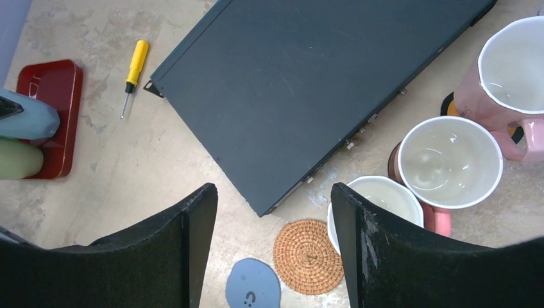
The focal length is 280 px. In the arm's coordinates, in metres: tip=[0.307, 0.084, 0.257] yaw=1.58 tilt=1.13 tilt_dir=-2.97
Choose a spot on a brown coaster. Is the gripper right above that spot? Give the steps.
Brown coaster: at (306, 258)
Spot straight below the gripper: (333, 204)
Error right in the image ≈ -0.039 m
Error up in the image ≈ -0.070 m
Image right, in the arm's axes = (cos(yaw), sin(yaw)) = (cos(1.58), sin(1.58)) = (-0.009, 1.000)
Image up, in the arm's axes = (-sin(yaw), cos(yaw)) = (-1.000, -0.009)
Move = error right × image right + error up × image up = -0.039 × (-0.009, 1.000) + (-0.070) × (-1.000, -0.009) = (0.070, -0.038) m
Goal = tip + move = (0.307, 0.084) + (0.070, -0.038) = (0.377, 0.046) m
Distance to move = √(0.070² + (-0.038)²) = 0.080 m
Lined up (within 0.02 m)? 0.080 ≥ 0.02, so no
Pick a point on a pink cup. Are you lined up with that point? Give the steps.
Pink cup: at (503, 62)
Spot straight below the gripper: (333, 204)
Error right in the image ≈ 0.178 m
Error up in the image ≈ 0.128 m
Image right, in the arm's axes = (cos(yaw), sin(yaw)) = (cos(1.58), sin(1.58)) = (-0.009, 1.000)
Image up, in the arm's axes = (-sin(yaw), cos(yaw)) = (-1.000, -0.009)
Move = error right × image right + error up × image up = 0.178 × (-0.009, 1.000) + 0.128 × (-1.000, -0.009) = (-0.130, 0.177) m
Goal = tip + move = (0.307, 0.084) + (-0.130, 0.177) = (0.177, 0.261) m
Distance to move = √((-0.130)² + 0.177²) = 0.220 m
Lined up (within 0.02 m)? 0.220 ≥ 0.02, so no
